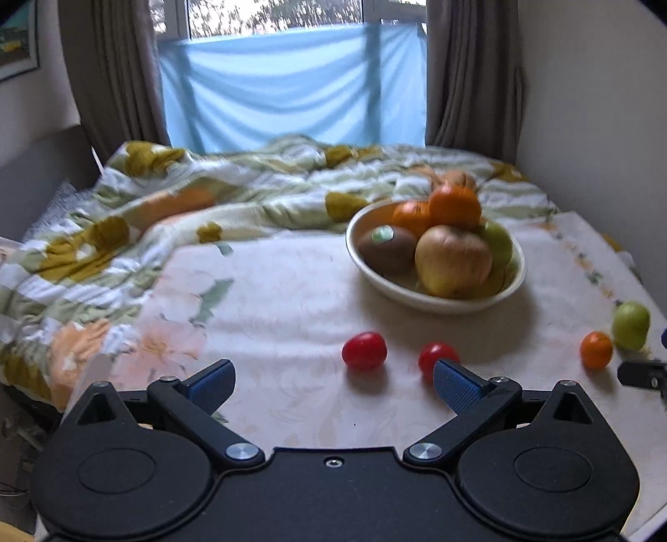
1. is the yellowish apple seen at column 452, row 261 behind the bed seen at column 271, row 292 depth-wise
no
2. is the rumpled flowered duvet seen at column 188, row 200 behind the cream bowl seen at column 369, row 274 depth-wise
yes
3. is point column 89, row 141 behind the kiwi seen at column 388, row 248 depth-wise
yes
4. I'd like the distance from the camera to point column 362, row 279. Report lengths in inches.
Looks like 12.5 in.
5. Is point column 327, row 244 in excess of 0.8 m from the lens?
no
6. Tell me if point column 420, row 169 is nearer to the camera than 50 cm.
no
